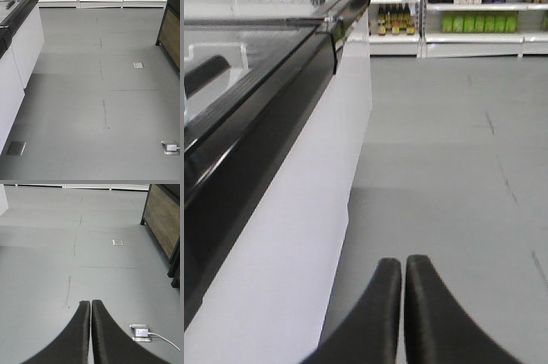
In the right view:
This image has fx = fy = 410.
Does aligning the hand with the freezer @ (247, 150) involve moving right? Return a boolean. false
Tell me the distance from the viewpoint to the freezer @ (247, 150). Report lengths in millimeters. 409 millimeters
